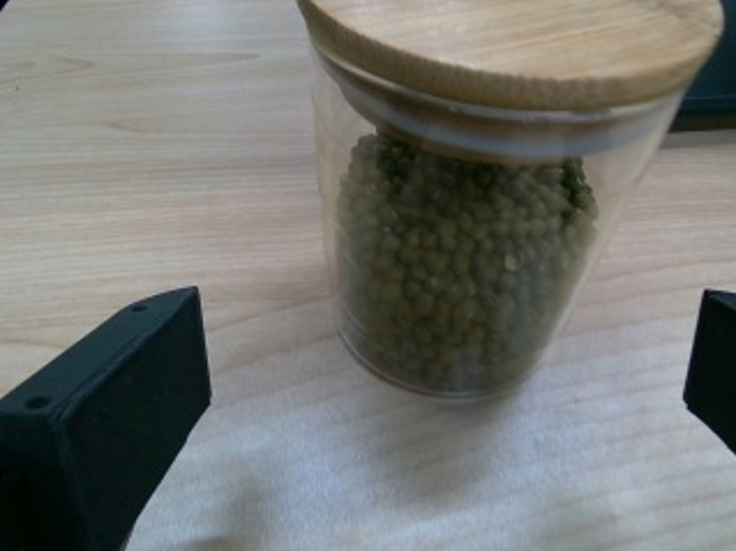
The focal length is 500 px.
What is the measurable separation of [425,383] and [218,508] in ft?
0.174

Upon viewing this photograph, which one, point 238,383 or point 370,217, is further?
point 238,383

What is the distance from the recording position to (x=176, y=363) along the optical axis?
8.2 centimetres

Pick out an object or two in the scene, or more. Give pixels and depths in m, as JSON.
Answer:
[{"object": "green-bean jar", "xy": [487, 215], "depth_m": 0.081}]

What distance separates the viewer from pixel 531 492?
0.358 feet

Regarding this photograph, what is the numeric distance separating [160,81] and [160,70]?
1.1cm

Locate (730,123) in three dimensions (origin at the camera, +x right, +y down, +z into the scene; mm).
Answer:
(154, -65, 202)

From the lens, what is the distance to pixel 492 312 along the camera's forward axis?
0.099 m

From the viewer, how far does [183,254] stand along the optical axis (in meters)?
0.156

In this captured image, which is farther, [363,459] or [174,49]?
[174,49]

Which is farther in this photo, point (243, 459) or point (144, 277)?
point (144, 277)

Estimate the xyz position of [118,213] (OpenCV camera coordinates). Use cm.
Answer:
(-8.1, -2.0, 16.8)

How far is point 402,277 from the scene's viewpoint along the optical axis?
0.319ft

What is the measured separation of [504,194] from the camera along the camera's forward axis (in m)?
0.077

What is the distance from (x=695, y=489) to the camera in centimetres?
10.8

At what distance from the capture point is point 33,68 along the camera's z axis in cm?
22.9

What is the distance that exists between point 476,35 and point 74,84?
0.213 meters
